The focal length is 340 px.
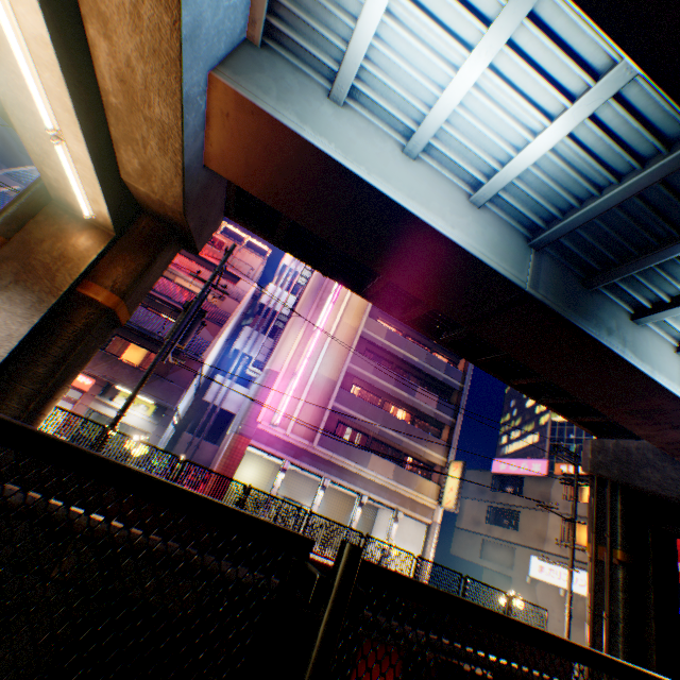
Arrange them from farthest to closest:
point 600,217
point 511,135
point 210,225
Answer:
point 210,225
point 600,217
point 511,135

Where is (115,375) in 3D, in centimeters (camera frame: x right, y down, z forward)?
(-1216, 193, 1839)

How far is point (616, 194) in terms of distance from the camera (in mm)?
6156

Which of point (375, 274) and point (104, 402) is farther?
point (104, 402)

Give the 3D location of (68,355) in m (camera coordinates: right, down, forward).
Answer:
(-6.24, 0.35, 7.81)

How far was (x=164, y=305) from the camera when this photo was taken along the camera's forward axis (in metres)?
23.4

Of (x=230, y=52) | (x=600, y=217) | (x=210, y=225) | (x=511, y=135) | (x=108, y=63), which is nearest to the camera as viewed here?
(x=108, y=63)

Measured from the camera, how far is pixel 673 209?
20.9 ft

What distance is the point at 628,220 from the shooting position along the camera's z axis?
670 centimetres

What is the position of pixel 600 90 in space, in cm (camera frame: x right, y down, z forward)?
(386, -369, 504)

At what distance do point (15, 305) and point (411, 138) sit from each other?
29.4ft

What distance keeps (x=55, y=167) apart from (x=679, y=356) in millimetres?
15375

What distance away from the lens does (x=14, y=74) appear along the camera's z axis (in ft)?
17.2

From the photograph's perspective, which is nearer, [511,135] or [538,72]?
[538,72]

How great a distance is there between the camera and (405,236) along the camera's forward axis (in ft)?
23.4

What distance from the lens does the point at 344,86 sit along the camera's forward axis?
625cm

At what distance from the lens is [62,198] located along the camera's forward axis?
7.95 meters

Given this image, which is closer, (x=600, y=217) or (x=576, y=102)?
(x=576, y=102)

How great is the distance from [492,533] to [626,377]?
1137 inches

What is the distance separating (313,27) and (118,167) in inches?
188

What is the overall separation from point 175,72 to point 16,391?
23.1 feet

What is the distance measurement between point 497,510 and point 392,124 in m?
35.9

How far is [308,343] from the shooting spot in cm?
2334
